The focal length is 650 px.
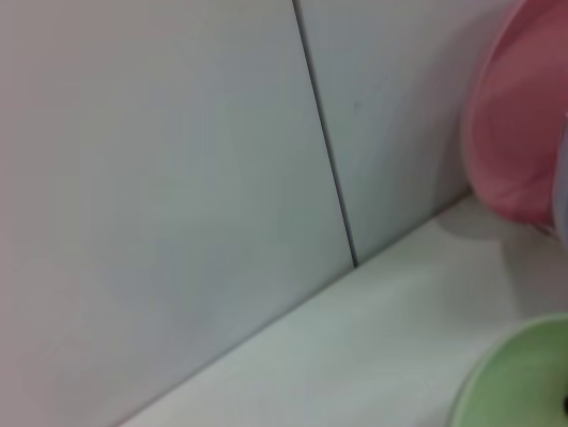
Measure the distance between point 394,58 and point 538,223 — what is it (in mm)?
167

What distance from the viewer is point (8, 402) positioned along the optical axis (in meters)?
0.41

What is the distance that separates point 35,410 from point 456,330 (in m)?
0.29

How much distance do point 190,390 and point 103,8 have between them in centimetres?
27.7

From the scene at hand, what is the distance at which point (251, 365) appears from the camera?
1.563 feet

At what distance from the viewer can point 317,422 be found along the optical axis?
0.43 meters

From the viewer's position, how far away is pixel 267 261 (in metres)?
0.47

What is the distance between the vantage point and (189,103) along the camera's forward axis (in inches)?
14.66

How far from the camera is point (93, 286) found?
15.66 inches

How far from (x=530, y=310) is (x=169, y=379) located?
0.26 meters

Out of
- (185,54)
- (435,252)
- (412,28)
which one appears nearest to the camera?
(185,54)

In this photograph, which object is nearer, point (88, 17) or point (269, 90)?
point (88, 17)

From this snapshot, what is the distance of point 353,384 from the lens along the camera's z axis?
445mm

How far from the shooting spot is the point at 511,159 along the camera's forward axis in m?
0.48

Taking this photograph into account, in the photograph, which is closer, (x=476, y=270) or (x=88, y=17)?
(x=88, y=17)

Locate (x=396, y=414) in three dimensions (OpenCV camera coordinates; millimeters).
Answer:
(73, 130, 421)

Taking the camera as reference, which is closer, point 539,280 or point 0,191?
point 0,191

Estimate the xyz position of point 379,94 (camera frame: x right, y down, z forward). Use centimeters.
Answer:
(6.5, -8.1, 45.1)

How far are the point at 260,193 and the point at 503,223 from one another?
0.20 meters

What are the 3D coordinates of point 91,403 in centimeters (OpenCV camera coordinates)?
(-13.2, 13.0, 44.4)

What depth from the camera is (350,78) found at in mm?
429

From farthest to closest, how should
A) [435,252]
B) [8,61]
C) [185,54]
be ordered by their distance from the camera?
[435,252] → [185,54] → [8,61]

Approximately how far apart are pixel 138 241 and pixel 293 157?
11.6 cm
